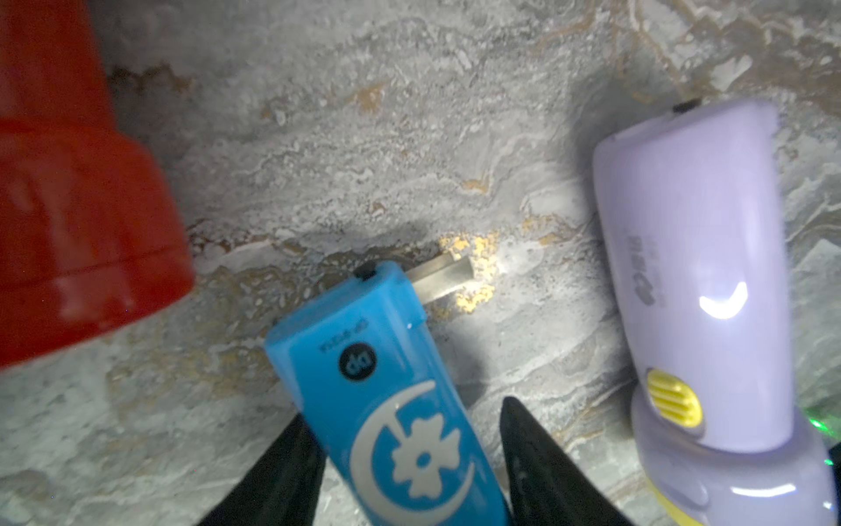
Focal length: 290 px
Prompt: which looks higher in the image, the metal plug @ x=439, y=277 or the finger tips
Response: the metal plug @ x=439, y=277

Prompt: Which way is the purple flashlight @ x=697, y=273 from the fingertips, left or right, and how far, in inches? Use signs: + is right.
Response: 2.8

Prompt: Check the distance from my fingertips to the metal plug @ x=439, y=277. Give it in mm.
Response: 44

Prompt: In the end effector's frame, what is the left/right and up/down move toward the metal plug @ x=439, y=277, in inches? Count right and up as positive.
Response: (0.3, 1.6)

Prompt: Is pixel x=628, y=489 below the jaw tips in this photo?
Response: yes

